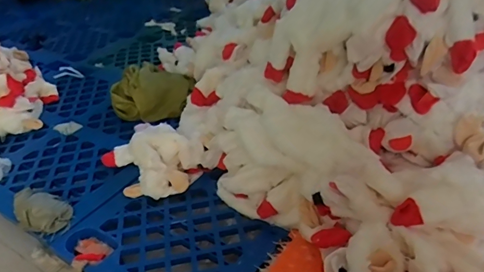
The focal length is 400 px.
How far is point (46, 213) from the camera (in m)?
1.278
